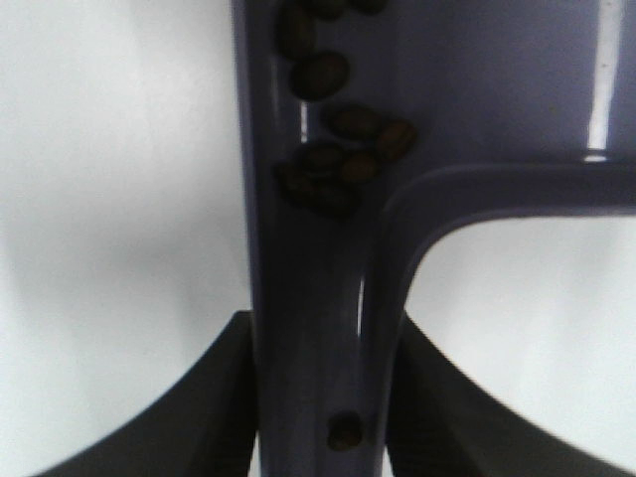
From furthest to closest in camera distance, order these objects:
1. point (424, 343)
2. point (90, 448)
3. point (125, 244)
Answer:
1. point (125, 244)
2. point (424, 343)
3. point (90, 448)

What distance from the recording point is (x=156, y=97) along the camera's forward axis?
0.361 feet

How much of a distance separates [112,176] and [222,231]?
1.13 inches

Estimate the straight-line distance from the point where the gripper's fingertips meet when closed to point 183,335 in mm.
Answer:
40

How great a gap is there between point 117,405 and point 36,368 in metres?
0.024

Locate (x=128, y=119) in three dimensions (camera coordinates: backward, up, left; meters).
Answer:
(-0.111, 0.022, 0.042)

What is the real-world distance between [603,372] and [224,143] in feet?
0.463

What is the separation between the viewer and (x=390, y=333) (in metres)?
0.104

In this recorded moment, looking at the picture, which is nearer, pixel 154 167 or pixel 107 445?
pixel 107 445

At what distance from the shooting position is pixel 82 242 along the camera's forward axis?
0.122 m

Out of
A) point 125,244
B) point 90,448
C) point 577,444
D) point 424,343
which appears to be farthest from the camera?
point 577,444

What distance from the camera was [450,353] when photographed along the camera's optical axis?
151 mm

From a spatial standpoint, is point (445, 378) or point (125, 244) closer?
point (445, 378)

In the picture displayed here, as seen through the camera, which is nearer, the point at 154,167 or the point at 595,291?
the point at 154,167

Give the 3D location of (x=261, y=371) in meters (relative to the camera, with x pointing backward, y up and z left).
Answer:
(-0.116, -0.036, 0.013)

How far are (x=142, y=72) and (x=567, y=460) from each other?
4.08 inches

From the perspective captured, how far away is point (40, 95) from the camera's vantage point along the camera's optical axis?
10.7cm

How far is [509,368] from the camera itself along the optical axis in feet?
0.509

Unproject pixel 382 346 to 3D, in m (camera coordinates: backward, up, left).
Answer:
(-0.113, -0.030, -0.015)

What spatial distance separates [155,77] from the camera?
0.355 feet

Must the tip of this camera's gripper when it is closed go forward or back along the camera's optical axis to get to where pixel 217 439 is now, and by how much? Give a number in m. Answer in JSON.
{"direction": "back", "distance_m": 0.050}

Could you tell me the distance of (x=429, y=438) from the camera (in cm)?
7.6

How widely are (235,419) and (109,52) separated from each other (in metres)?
0.079

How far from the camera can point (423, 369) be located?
0.089 meters

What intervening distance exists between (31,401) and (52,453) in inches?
0.78

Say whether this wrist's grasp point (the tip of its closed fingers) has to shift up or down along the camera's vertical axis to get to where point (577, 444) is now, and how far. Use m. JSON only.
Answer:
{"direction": "down", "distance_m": 0.048}

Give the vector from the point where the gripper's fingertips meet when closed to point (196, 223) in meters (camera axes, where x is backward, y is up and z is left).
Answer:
(-0.003, 0.030, 0.030)
